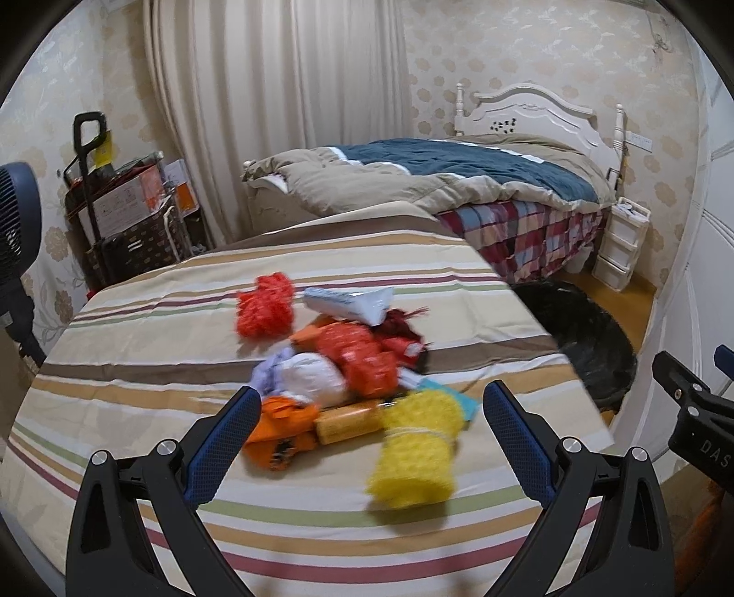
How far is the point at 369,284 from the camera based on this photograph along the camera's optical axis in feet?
1.14

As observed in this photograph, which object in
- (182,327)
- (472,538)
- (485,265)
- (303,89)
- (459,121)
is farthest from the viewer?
(459,121)

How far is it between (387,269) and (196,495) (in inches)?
13.48

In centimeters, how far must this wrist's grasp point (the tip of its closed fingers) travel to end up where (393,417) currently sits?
4.8

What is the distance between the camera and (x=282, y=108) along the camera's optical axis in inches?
61.37

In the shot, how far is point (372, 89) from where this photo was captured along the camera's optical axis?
182.7cm

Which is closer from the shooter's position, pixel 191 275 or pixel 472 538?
pixel 472 538

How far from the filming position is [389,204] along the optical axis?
45.4cm

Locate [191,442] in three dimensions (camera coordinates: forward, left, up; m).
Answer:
(0.068, 0.055, -0.042)

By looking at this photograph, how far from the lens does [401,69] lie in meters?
1.83

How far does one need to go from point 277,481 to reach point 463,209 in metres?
0.65

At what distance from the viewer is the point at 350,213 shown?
1.474ft

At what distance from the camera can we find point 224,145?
1492 millimetres

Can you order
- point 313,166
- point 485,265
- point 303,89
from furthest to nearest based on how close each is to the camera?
point 303,89
point 313,166
point 485,265

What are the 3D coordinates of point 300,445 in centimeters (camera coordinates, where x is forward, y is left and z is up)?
(17.2, 4.7, -9.3)

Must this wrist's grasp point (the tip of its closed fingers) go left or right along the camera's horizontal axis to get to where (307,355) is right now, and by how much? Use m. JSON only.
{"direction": "left", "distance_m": 0.046}

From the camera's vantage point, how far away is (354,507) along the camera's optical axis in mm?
148

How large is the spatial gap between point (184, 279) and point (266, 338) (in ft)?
0.79

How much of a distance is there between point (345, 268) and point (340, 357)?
0.20 meters

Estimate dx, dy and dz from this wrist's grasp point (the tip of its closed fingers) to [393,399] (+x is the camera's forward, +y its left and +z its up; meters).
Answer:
(0.066, -0.018, -0.031)

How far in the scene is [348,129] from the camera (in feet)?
6.40

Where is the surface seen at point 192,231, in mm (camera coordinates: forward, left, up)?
(1563, 1174, 514)

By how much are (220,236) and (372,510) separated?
2053mm

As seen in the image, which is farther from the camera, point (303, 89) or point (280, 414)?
point (303, 89)

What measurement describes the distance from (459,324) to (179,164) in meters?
1.80

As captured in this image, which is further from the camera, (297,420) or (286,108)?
(286,108)

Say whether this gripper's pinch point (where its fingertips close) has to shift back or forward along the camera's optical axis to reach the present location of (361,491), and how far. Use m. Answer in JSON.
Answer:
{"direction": "forward", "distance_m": 0.027}
